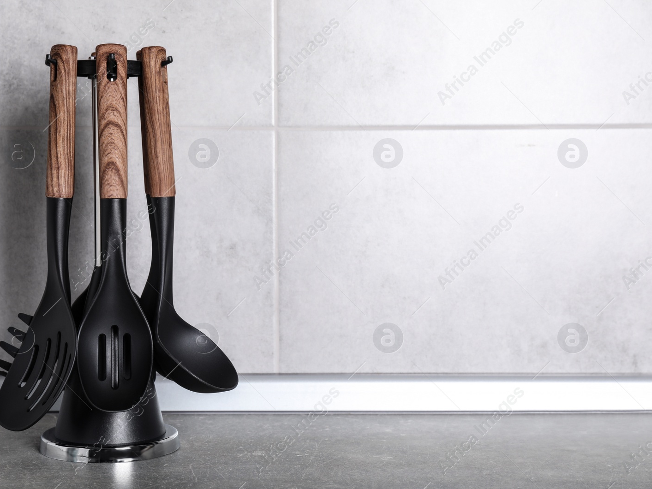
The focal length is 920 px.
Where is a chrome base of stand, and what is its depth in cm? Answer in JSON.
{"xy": [108, 451], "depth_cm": 80.8}
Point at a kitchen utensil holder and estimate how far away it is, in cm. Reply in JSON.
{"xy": [96, 424], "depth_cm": 81.2}
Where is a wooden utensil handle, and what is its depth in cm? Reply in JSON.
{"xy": [62, 122], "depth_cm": 82.8}
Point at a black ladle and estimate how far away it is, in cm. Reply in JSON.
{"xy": [158, 291], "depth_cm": 85.1}
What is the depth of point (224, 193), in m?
1.000
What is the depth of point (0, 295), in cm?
100.1
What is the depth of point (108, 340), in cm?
80.2
